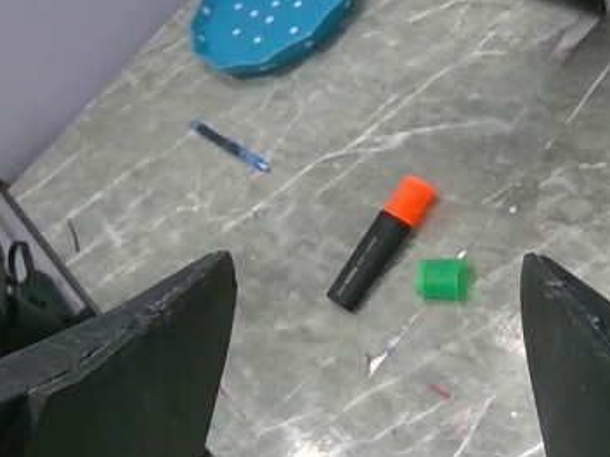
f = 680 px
Prompt: Tell me how far into the scene the spot at pixel (493, 454) sits, measured from the camera.
(A) 561 mm
(B) 383 mm
(C) 821 mm
Response: (B) 383 mm

Prompt: Tell me how far into the scene the spot at pixel (226, 208) sits, measured from the camera.
(A) 134 mm
(B) 595 mm
(C) 282 mm
(D) 64 mm
Response: (B) 595 mm

Prompt: Tell me how far into the scene the spot at pixel (517, 388) sits, measured from the camera.
(A) 393 mm
(B) 819 mm
(C) 567 mm
Response: (A) 393 mm

Prompt: Tell me how far into the scene the spot at pixel (201, 393) sits, measured from the camera.
(A) 63 mm
(B) 132 mm
Response: (B) 132 mm

Prompt: Tell me how far into the scene the spot at pixel (201, 101) sits, measured from the camera.
(A) 688 mm
(B) 439 mm
(C) 179 mm
(D) 281 mm
Response: (A) 688 mm

Prompt: Tell me how far into the scene the spot at pixel (383, 158) sits, measured from the camera.
(A) 321 mm
(B) 531 mm
Response: (B) 531 mm

